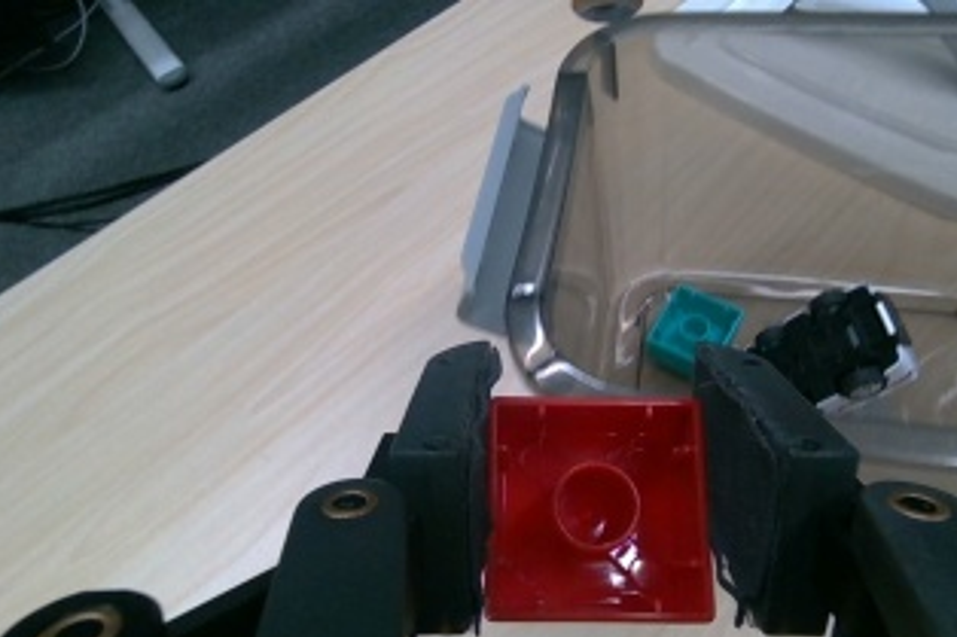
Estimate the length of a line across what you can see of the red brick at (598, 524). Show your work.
Actual size ≈ 3.2 cm
Opposite edges: (598, 400), (598, 620)
Apparent size = 620 − 400 = 220 px
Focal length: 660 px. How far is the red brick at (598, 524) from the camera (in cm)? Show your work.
Distance from the camera = focal length × actual size ÷ apparent size = 660 × 3.2 ÷ 220 = 9.6 cm
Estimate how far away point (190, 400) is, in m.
0.331
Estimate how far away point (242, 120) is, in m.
1.422
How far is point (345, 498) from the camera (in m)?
0.075
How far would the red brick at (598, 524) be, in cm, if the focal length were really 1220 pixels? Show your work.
Distance from the camera = focal length × actual size ÷ apparent size = 1220 × 3.2 ÷ 220 = 17.7 cm
